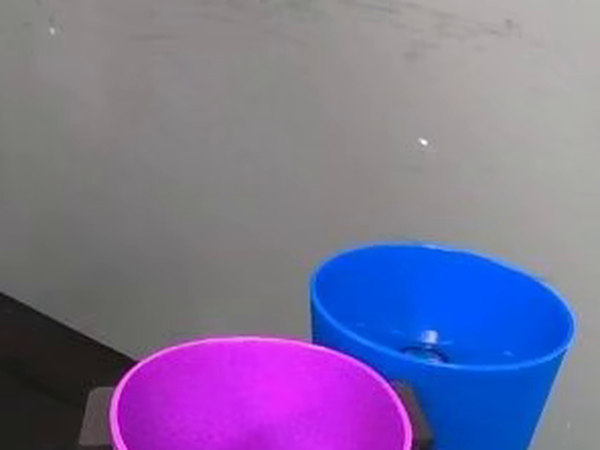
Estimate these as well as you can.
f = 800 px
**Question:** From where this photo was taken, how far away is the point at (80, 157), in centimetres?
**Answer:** 84.8

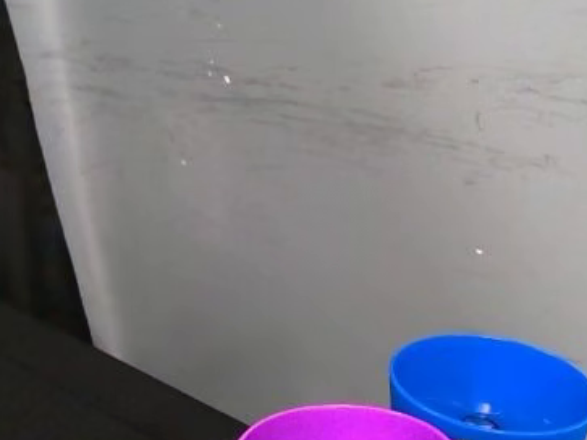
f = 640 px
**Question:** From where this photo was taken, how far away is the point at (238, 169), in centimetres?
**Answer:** 78.0

